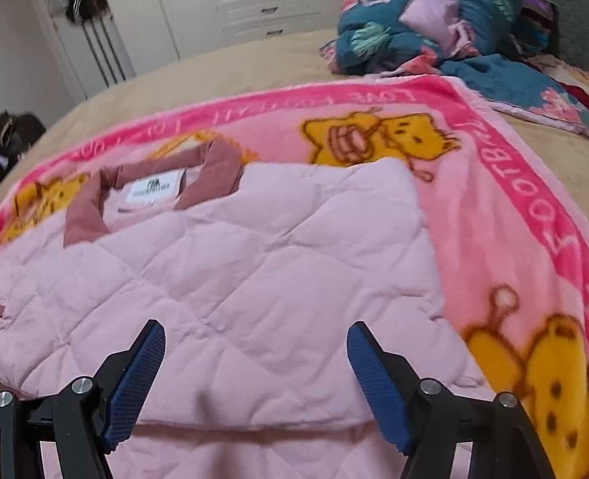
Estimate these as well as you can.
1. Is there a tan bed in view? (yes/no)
Yes.
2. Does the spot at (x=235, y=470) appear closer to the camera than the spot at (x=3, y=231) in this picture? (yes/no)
Yes.
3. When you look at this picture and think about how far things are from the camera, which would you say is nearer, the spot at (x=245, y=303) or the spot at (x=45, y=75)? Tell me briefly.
Should be the spot at (x=245, y=303).
